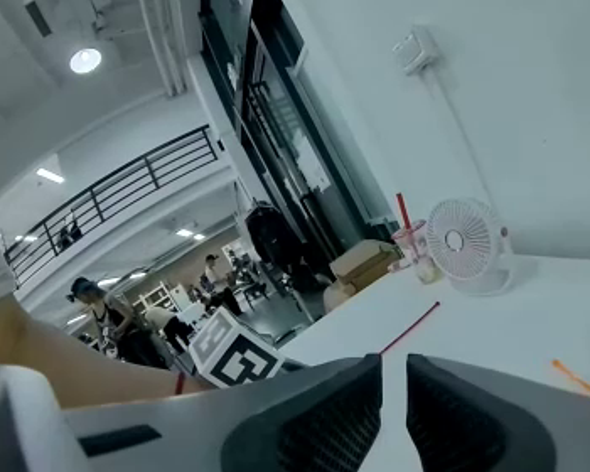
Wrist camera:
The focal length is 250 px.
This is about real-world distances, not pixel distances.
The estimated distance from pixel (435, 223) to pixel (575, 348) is 12 inches.
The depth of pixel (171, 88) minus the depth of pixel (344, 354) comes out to 178 inches.
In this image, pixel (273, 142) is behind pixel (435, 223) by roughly 84 inches.
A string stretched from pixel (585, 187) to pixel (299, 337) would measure 30 inches.
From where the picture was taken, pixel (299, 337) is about 28 inches away.
